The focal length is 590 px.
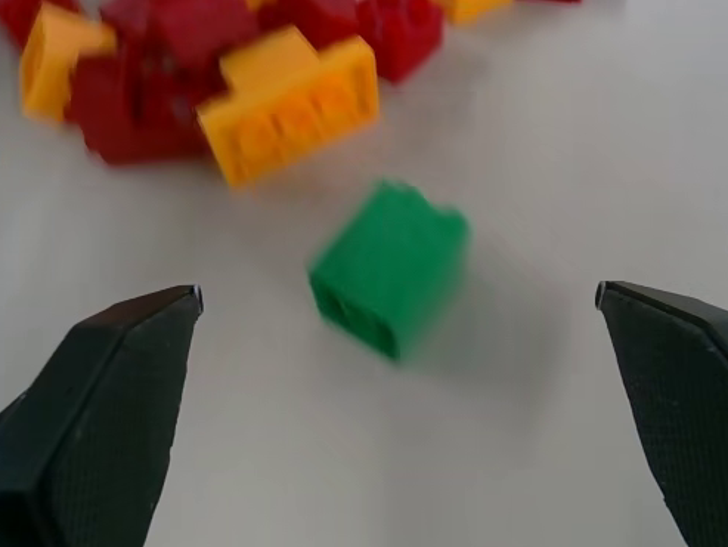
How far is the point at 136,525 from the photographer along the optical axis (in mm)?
74

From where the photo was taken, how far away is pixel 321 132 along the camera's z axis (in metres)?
0.213

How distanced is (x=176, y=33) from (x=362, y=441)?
0.145 meters

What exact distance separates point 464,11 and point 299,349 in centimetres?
15.8

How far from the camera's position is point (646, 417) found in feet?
0.286

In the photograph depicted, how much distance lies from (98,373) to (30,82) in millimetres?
203

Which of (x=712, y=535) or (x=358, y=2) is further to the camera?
(x=358, y=2)

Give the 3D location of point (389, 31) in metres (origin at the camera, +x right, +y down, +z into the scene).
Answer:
(0.009, -0.091, 0.217)

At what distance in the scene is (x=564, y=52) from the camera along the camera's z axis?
8.86 inches

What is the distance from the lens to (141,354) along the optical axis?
0.250 feet

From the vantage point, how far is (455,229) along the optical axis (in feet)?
0.542

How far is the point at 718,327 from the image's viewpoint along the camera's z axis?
73 mm

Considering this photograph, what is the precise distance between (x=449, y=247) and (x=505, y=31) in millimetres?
120

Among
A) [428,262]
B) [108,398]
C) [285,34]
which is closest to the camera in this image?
[108,398]

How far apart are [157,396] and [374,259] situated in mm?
88

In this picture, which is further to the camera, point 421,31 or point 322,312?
point 421,31

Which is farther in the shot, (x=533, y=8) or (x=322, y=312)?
(x=533, y=8)

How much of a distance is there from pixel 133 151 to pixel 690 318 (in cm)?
19.0

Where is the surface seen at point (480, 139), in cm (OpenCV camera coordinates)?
(4.2, -4.8, 20.8)

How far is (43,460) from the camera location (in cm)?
5.7

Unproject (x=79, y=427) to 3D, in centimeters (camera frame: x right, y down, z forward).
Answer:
(-2.9, 1.6, 6.1)

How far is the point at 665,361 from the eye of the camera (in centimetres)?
8.1

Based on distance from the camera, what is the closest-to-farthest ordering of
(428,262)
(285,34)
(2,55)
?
1. (428,262)
2. (285,34)
3. (2,55)
